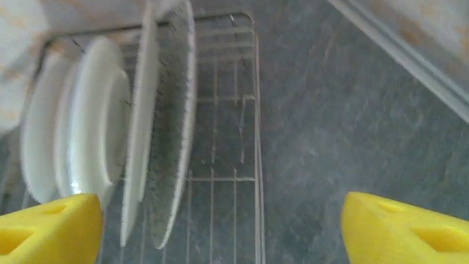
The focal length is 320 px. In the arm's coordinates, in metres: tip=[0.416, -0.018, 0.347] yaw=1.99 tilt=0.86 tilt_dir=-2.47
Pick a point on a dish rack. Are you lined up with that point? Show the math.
Dish rack: at (215, 247)
Where the gripper would land if it went straight down: (294, 209)
Error right in the image ~ -0.102 m
Error up in the image ~ -0.044 m
Image right, in the arm's axes = (cos(yaw), sin(yaw)) = (cos(1.99), sin(1.99)) = (-0.407, 0.913)
Image up, in the arm's axes = (-sin(yaw), cos(yaw)) = (-0.913, -0.407)
Move = error right * image right + error up * image up = -0.102 * (-0.407, 0.913) + (-0.044) * (-0.913, -0.407) = (0.082, -0.075) m
Target = tip + move = (0.416, -0.018) + (0.082, -0.075) = (0.498, -0.093) m
Length of the move = sqrt(0.082**2 + (-0.075)**2) = 0.111 m
Lined up (within 0.02 m)? 0.111 >= 0.02, so no
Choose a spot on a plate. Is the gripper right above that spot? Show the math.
Plate: at (145, 83)
Where the gripper would land if it went straight down: (294, 209)
Error right in the image ~ -0.091 m
Error up in the image ~ 0.091 m
Image right, in the arm's axes = (cos(yaw), sin(yaw)) = (cos(1.99), sin(1.99)) = (-0.407, 0.913)
Image up, in the arm's axes = (-sin(yaw), cos(yaw)) = (-0.913, -0.407)
Move = error right * image right + error up * image up = -0.091 * (-0.407, 0.913) + 0.091 * (-0.913, -0.407) = (-0.046, -0.120) m
Target = tip + move = (0.416, -0.018) + (-0.046, -0.120) = (0.370, -0.138) m
Length of the move = sqrt((-0.046)**2 + (-0.120)**2) = 0.129 m
Lined up (within 0.02 m)? 0.129 >= 0.02, so no
